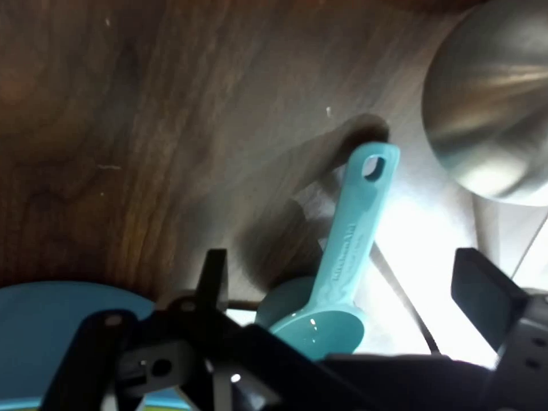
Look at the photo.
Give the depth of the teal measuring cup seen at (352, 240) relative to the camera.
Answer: Roughly 185 millimeters
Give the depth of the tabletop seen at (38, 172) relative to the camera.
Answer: Roughly 146 millimeters
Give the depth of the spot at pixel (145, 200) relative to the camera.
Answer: Roughly 167 millimeters
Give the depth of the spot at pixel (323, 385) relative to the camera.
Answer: Roughly 76 millimeters
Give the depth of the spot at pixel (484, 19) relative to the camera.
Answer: Roughly 125 millimeters
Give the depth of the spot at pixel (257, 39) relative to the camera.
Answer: Roughly 125 millimeters
